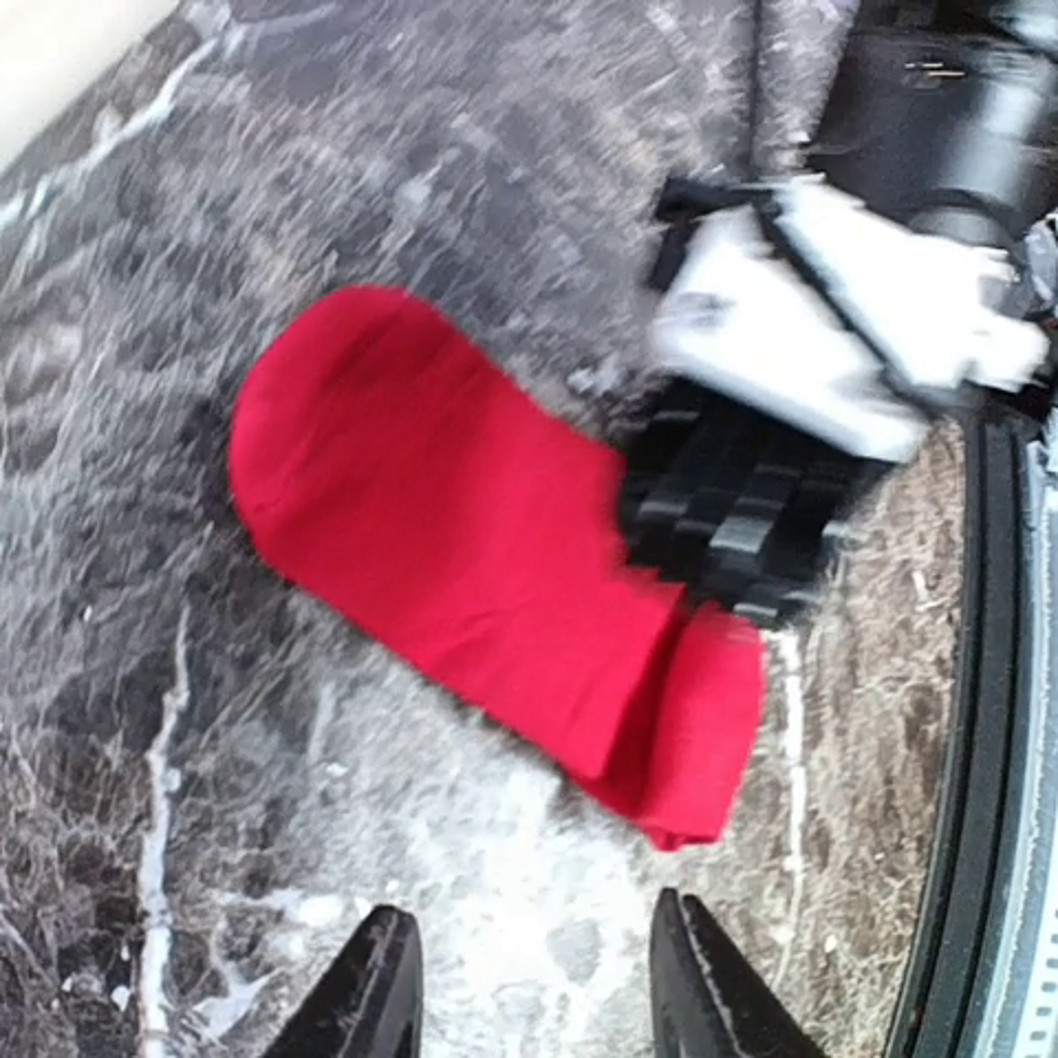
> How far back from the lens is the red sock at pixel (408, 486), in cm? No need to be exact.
17 cm, roughly.
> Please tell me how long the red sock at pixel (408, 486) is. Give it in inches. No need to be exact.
It measures roughly 6 in.
